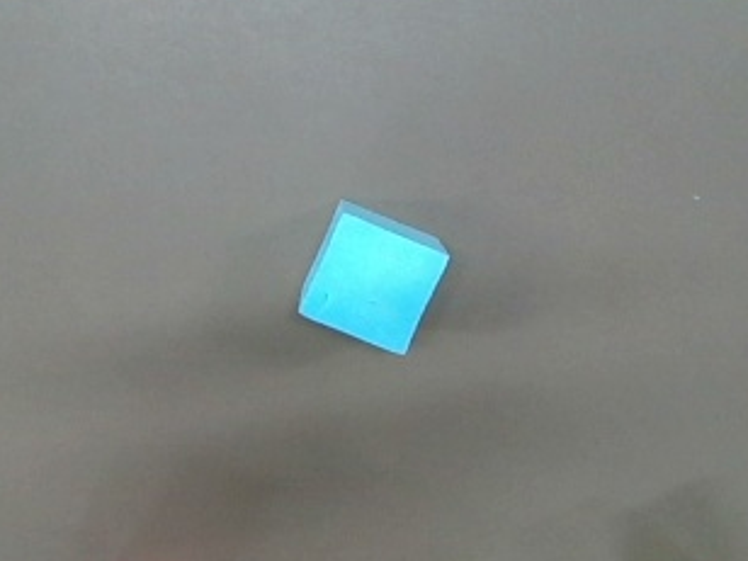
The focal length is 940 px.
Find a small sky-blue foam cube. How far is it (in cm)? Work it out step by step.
Position in the image: (377, 273)
Edges: (349, 334), (398, 223)
Span in pixels = √((398 − 349)² + (334 − 223)²) = 121 px
Actual span ≈ 6.4 cm
Distance = focal length × actual span / span in pixels = 940 × 6.4 / 121 = 49.7 cm
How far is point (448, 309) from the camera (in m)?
0.557
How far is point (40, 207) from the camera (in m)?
0.548
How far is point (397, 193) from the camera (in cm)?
54.4
